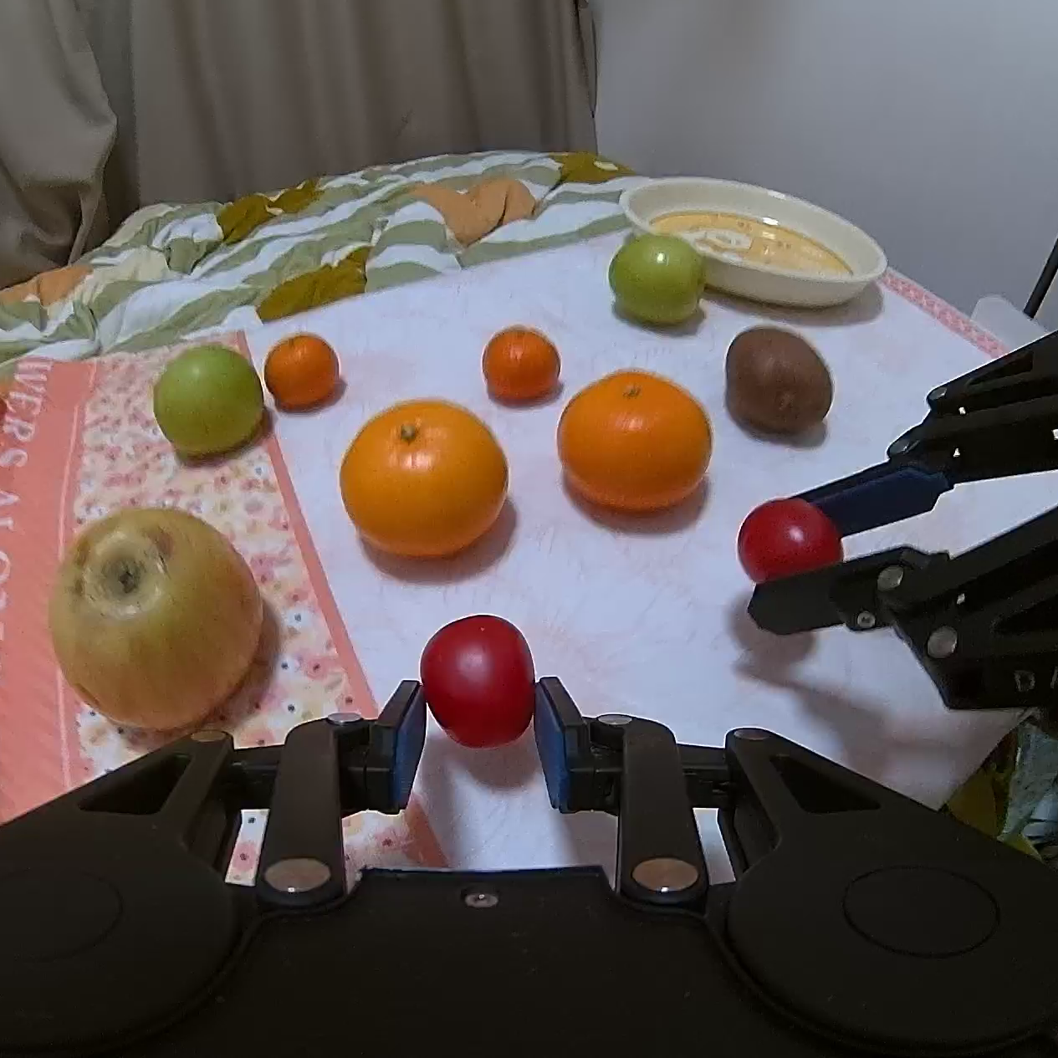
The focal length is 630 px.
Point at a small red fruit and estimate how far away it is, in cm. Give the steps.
Location: (474, 663)
Opposite edges: (468, 617), (489, 746)
Size in pixels = sqrt((489 - 468)^2 + (746 - 617)^2) = 131 px
Real size: about 3.2 cm
Depth = focal length * real size / size in pixels = 630 * 3.2 / 131 = 15.4 cm
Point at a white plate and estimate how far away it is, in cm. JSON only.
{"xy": [656, 199], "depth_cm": 41.8}
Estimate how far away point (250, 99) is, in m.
1.04
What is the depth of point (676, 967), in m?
0.05
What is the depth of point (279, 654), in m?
0.20
